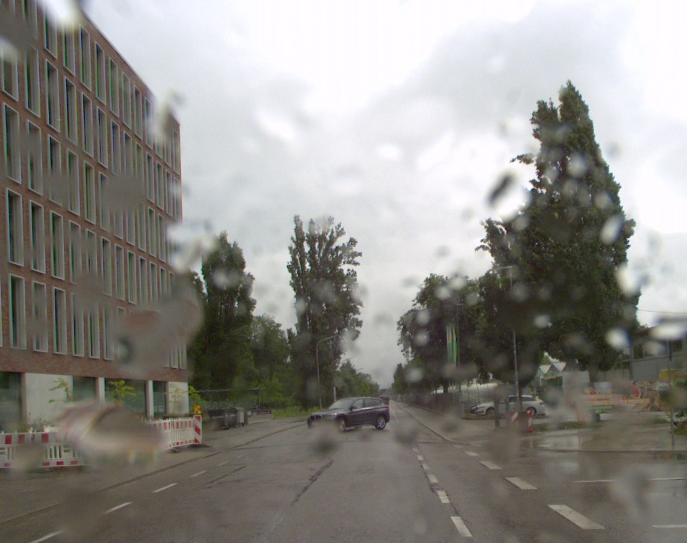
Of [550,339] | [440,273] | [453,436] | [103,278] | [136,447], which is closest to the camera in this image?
[136,447]

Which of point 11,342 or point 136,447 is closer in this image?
point 136,447

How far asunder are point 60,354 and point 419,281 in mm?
32023

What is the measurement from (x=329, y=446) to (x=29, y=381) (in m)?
15.1

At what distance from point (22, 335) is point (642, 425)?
79.5 ft

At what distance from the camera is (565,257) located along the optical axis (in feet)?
72.7

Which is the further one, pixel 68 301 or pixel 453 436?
pixel 68 301

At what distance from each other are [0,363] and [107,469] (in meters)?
11.7

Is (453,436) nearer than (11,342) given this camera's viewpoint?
Yes

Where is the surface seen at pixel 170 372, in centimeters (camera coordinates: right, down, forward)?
(-1125, 669, 3722)

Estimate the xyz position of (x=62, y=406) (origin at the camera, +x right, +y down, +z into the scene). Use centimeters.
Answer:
(-1141, 550, 2315)

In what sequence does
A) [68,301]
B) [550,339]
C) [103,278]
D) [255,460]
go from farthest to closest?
[103,278] → [68,301] → [550,339] → [255,460]

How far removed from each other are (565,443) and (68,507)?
12.6m

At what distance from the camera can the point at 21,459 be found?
15.1m

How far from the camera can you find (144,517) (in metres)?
6.90

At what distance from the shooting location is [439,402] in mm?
46582

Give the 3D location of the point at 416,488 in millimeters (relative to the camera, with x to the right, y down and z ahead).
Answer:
(1155, 3326, 8232)

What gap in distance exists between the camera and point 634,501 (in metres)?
6.62

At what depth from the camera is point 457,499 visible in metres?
7.23

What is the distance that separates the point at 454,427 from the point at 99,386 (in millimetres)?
18017

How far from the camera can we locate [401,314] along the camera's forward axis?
164ft

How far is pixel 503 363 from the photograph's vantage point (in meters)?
34.0

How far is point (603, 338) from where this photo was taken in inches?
839
